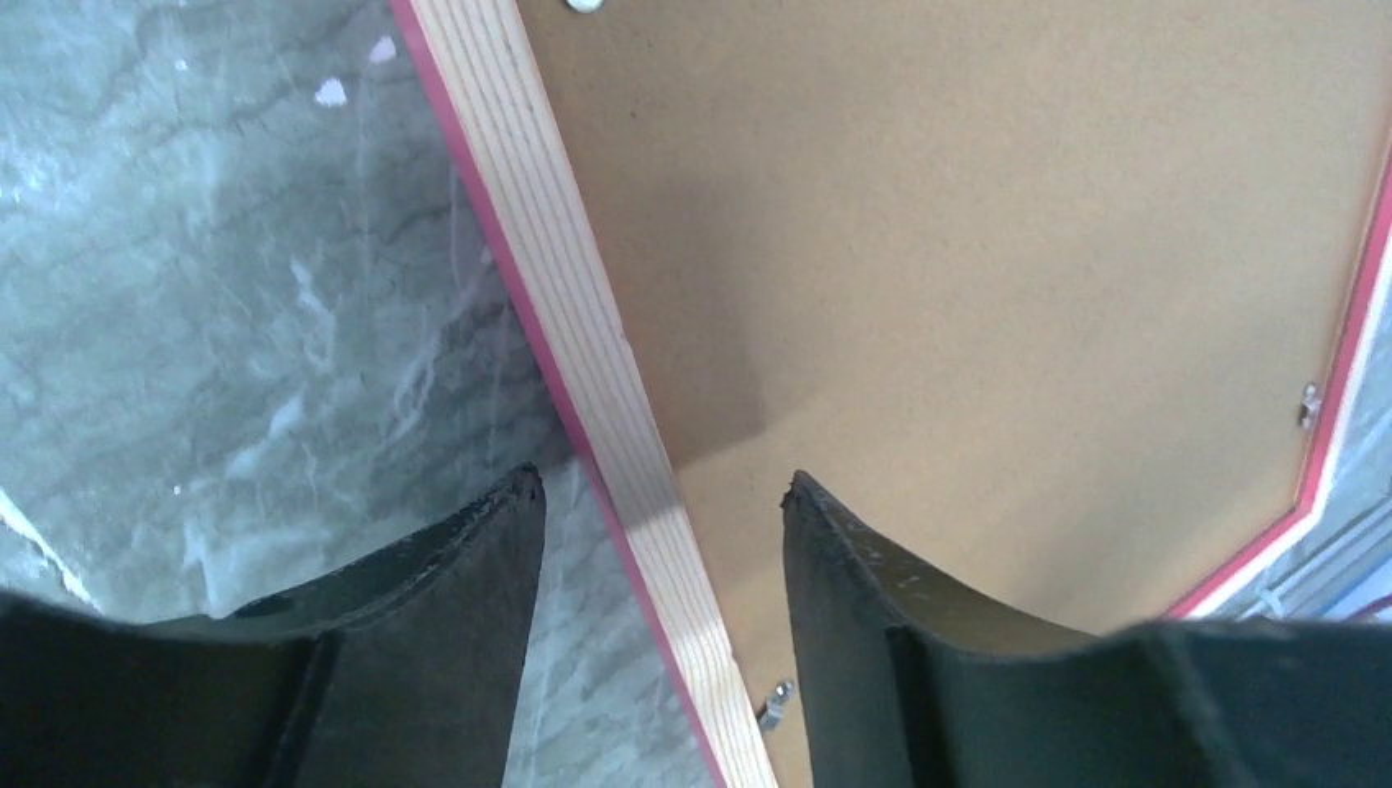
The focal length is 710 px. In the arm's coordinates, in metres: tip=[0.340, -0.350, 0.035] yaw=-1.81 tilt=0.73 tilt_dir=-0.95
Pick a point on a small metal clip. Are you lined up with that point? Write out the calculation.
Small metal clip: at (770, 713)
Going straight down, the gripper lands at: (649, 467)
Gap right in the picture ≈ 0.042 m
Gap up in the picture ≈ -0.094 m
Picture right, in the arm's axes = (cos(yaw), sin(yaw)) = (cos(-1.81), sin(-1.81)) = (-0.237, -0.972)
Picture up, in the arm's axes = (-sin(yaw), cos(yaw)) = (0.972, -0.237)
Move = gap right · picture right + gap up · picture up = 0.042 · (-0.237, -0.972) + (-0.094) · (0.972, -0.237) = (-0.101, -0.019) m
New position = tip + move = (0.340, -0.350) + (-0.101, -0.019) = (0.239, -0.369) m
Length of the move = √((-0.101)² + (-0.019)²) = 0.103 m
Lined up (within 0.02 m)? 0.103 ≥ 0.02, so no
